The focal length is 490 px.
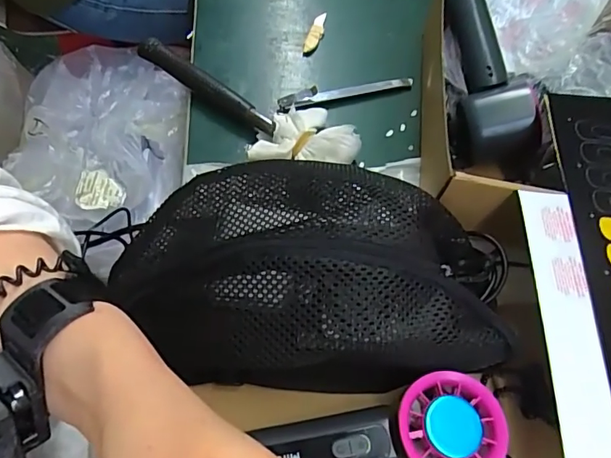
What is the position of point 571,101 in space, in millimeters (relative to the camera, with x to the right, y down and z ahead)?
(193, -93, 351)

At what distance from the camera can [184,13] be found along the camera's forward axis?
2.338 feet

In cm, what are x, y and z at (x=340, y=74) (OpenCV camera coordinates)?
(3.2, -14.7, 45.4)

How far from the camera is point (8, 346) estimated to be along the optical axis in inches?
8.90

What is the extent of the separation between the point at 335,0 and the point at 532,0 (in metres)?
0.185

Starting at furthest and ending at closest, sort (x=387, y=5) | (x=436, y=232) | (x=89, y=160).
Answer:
(x=89, y=160) > (x=387, y=5) > (x=436, y=232)

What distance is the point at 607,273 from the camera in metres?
0.292

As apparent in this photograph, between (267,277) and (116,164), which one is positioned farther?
(116,164)

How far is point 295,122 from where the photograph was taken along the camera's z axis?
386mm

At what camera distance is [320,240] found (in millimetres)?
345

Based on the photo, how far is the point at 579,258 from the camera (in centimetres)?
29.7

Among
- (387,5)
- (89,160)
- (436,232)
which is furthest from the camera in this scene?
(89,160)

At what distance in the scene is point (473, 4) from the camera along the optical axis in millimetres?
391

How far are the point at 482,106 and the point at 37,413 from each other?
354mm

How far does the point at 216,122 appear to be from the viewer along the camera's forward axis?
0.407m

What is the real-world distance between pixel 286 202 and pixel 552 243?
170 mm

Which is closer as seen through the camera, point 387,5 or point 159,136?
point 387,5

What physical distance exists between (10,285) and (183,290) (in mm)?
132

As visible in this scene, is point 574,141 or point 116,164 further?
point 116,164

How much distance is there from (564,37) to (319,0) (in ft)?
0.757

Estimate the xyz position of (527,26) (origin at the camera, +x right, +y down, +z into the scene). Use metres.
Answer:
(0.196, -0.179, 0.424)

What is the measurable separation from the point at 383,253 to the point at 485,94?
157 millimetres

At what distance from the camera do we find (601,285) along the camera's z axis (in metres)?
0.288
